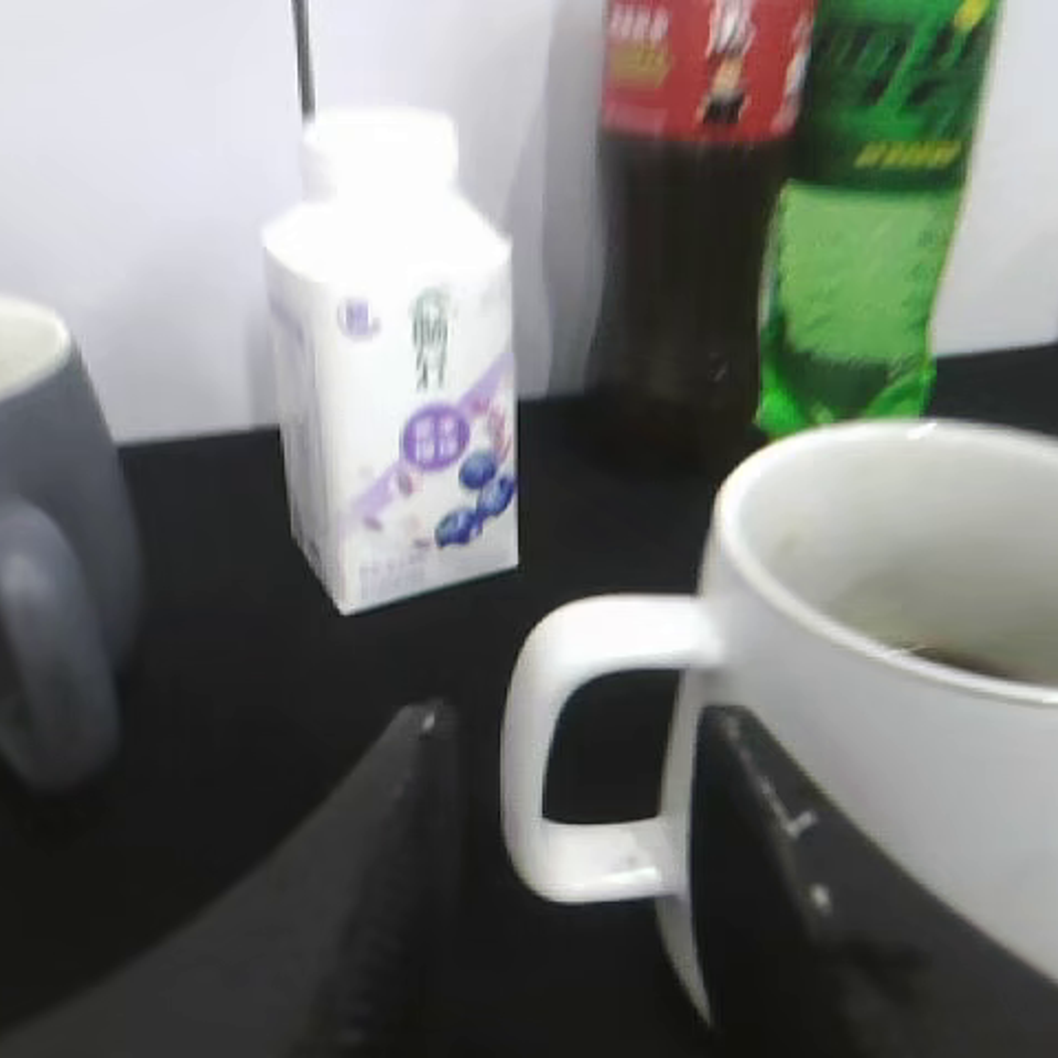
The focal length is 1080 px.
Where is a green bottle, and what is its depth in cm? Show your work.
Position in the image: (869, 203)
Endpoints: (778, 198), (952, 230)
Apparent size = √((952 − 778)² + (230 − 198)²) = 177 px
True size ≈ 5.6 cm
Distance = focal length × true size / apparent size = 1080 × 5.6 / 177 = 34.2 cm
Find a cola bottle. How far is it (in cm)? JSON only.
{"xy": [704, 76], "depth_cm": 30.6}
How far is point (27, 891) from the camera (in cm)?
20.7
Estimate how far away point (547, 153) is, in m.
0.381
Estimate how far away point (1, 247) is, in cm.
33.9
